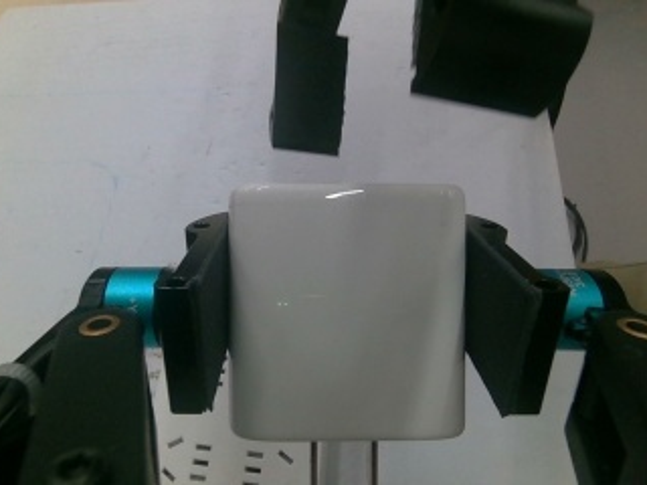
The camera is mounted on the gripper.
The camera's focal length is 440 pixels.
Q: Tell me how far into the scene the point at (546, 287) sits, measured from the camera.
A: 0.075 m.
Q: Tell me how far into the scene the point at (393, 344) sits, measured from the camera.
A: 0.088 m.
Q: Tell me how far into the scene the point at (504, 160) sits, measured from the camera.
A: 0.294 m.
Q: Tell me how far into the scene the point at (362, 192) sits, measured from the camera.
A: 0.089 m.
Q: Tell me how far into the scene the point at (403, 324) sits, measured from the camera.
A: 0.088 m.
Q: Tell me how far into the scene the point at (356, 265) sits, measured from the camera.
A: 0.088 m.
